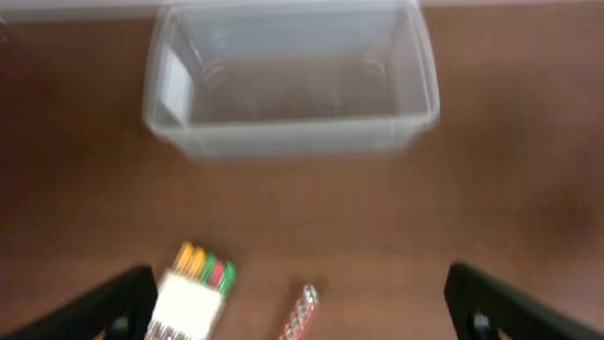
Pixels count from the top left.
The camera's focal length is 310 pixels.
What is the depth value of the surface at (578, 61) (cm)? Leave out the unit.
44.9

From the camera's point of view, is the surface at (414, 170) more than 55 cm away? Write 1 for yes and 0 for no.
0

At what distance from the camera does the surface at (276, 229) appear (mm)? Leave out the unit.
381

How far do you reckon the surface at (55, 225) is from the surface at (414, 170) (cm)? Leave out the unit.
47.5

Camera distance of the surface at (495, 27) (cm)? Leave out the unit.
47.9

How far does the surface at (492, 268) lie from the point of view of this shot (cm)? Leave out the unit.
35.4

